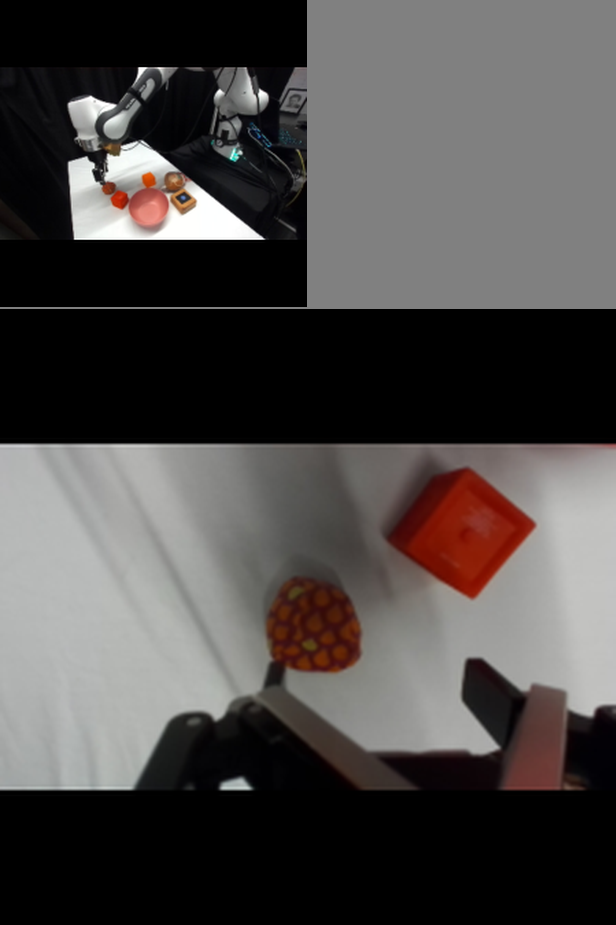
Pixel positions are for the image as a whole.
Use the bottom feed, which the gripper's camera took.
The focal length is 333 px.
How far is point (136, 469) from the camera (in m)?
0.227
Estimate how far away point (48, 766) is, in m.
0.299
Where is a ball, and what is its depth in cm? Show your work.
Position in the image: (312, 623)
Edges: (313, 579), (313, 670)
Apparent size = 670 - 579 = 91 px
Real size: about 6.2 cm
Distance = focal length * real size / apparent size = 333 * 6.2 / 91 = 22.7 cm
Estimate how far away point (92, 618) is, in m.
0.258
